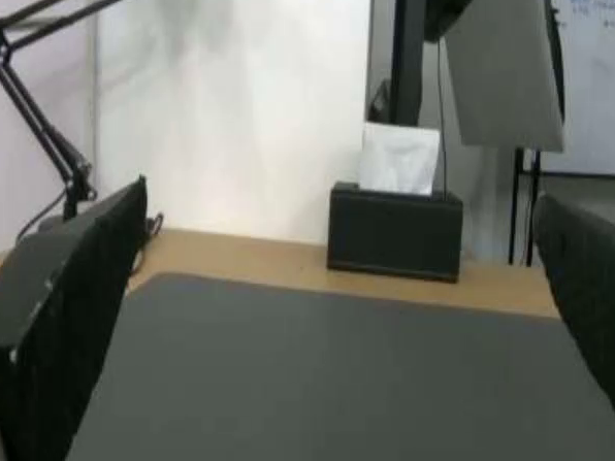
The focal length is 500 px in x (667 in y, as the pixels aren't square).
From where the camera is, is the tissue box seen at (394, 231) the more distant one compared to the spot at (109, 15)?
a. Yes
b. No
b
Is the spot at (364, 300) out past 100 centimeters from the camera?
a. No
b. Yes
a
So how far away from us is the spot at (82, 66) in this picture?
a. 639.4 centimeters
b. 175.1 centimeters
c. 91.7 centimeters
d. 334.6 centimeters
c
Find the depth of the spot at (240, 150).
a. 92.4 centimeters
b. 62.0 centimeters
c. 41.6 centimeters
a
From the camera's viewpoint, is the spot at (137, 415) closer in than the spot at (131, 152)?
a. No
b. Yes
b
is the spot at (290, 254) closer than 40 centimeters to the camera
a. Yes
b. No
b
